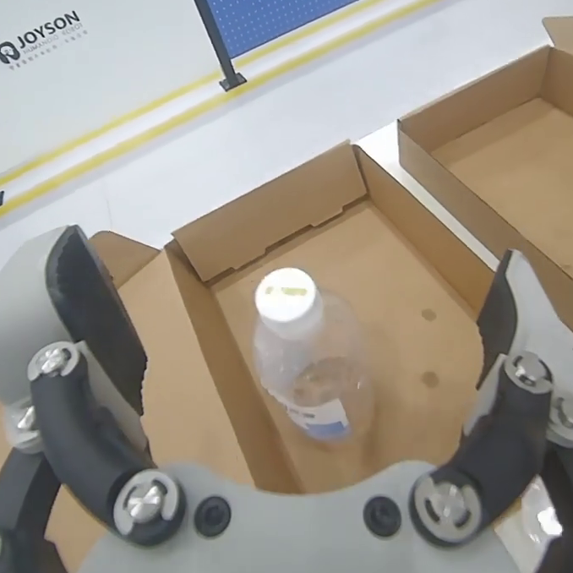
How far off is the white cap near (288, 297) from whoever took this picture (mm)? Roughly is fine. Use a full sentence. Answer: The z-distance from the camera to the white cap near (288, 297) is 188 mm.
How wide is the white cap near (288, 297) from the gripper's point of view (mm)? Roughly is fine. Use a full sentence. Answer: Edge to edge, the white cap near (288, 297) spans 29 mm.
